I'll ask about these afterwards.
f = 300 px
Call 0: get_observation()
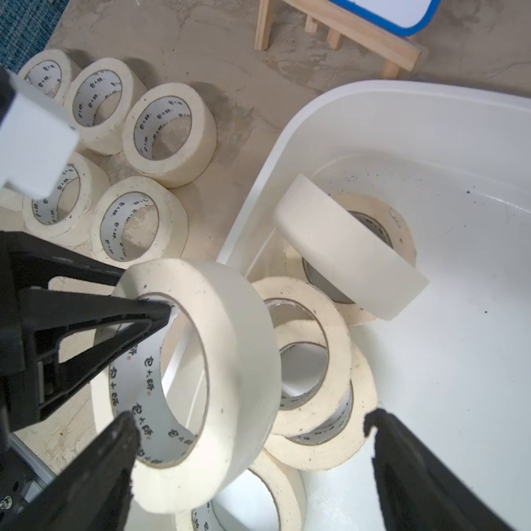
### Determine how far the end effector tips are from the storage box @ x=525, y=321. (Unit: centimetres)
28.9 cm

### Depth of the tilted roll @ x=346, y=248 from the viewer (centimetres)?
17.7 cm

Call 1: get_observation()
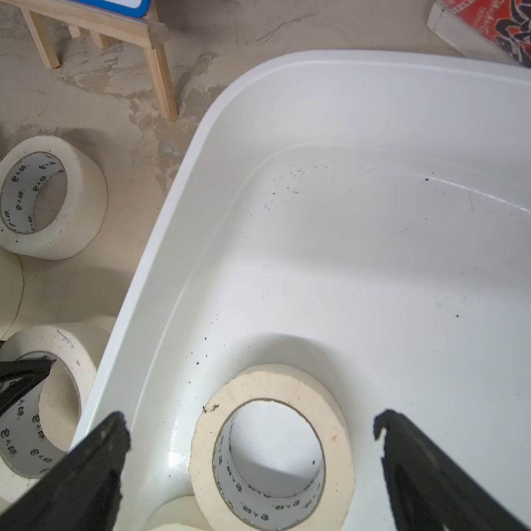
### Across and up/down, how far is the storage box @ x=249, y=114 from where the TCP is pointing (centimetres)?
Left: 0.7 cm and up: 8.0 cm

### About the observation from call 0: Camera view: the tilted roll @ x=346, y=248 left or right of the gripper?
Right

